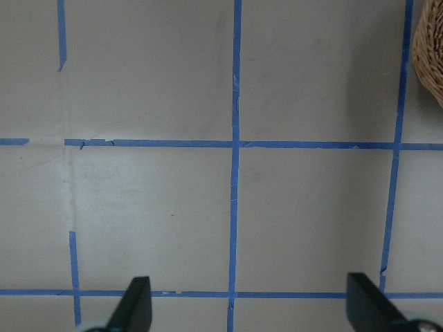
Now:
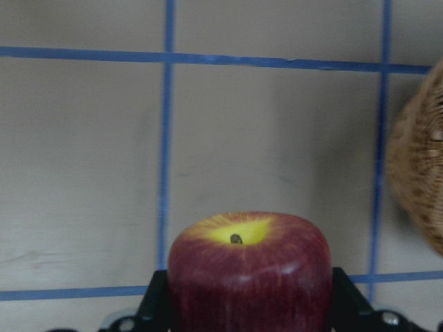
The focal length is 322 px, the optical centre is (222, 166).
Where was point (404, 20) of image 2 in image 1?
out of view
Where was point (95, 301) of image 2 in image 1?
[188, 151]
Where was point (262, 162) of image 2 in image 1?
[312, 50]
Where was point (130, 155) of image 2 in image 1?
[213, 43]
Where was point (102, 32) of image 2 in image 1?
out of view
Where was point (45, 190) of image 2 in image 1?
[155, 69]
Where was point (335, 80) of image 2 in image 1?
out of view
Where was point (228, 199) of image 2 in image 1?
[284, 78]
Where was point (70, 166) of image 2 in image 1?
[172, 51]
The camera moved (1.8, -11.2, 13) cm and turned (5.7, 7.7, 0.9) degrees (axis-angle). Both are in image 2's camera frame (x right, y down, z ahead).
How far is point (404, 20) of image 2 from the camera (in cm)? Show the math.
Match in image 1: out of view, so can't triangulate
Depth ≈ 35.1 cm
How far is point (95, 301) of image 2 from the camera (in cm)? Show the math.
Match in image 1: (188, 151)
Lens distortion: small
With the camera's turn undone = (188, 151) rotated by (-5.7, -7.7, -0.9) degrees = (143, 184)
Disparity in y = 184 - 301 = -117 px
Pixels from centre = 184 - 166 = 18 px
Depth = (focal length × move down - pixels from centre × move ahead) / disparity = (322 × (-11.2) - 18 × 13) / (-117) = (-3606.4 - 234) / (-117) = -3840.4 / (-117) = 32.8 cm
